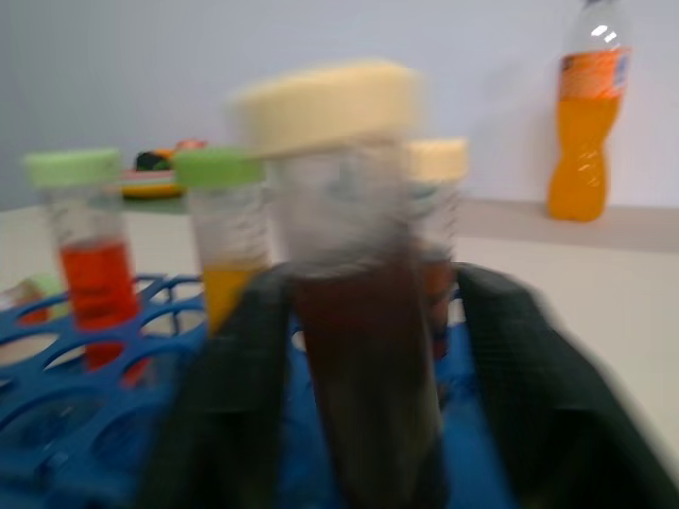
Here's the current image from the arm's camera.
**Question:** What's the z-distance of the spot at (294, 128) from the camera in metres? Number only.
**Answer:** 0.067

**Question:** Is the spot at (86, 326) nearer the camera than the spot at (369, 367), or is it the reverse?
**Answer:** spot at (369, 367)

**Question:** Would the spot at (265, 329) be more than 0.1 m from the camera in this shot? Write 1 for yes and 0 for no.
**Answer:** 0

